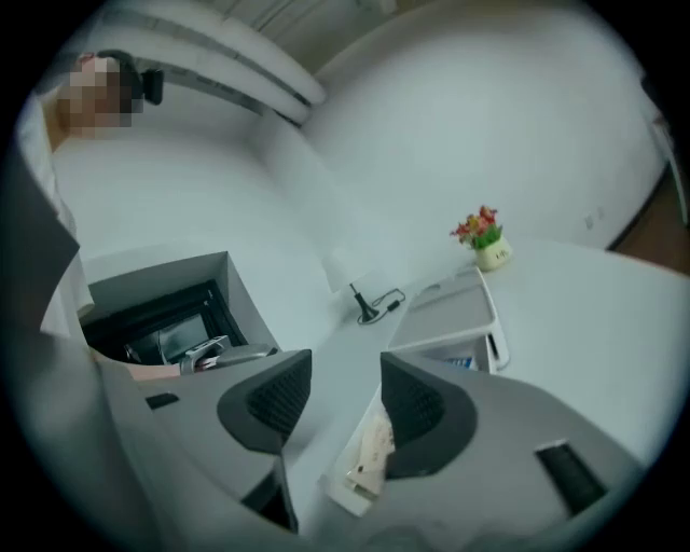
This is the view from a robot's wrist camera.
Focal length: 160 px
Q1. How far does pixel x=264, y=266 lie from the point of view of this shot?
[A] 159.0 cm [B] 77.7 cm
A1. B

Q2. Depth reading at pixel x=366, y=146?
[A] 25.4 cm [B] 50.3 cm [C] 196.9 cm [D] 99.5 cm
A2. D

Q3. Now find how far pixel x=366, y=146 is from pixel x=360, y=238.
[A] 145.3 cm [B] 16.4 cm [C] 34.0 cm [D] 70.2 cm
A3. D

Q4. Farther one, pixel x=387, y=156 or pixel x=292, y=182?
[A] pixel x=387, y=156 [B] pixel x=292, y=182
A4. B

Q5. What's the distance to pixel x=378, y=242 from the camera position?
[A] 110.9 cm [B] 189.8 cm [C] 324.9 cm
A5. A

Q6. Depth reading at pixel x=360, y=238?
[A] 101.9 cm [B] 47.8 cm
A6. A

